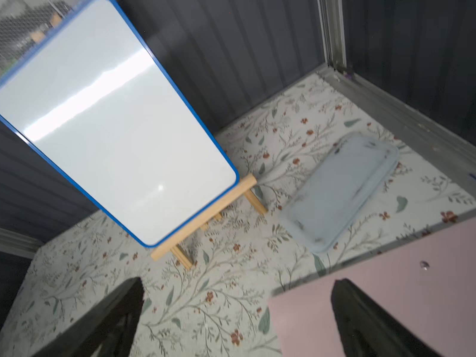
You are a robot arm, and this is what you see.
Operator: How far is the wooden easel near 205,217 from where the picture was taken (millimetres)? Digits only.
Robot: 335
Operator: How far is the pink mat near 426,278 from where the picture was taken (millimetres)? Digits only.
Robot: 228
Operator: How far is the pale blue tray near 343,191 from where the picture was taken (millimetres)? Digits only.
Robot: 308
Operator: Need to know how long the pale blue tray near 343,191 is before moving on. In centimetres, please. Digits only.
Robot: 20.5
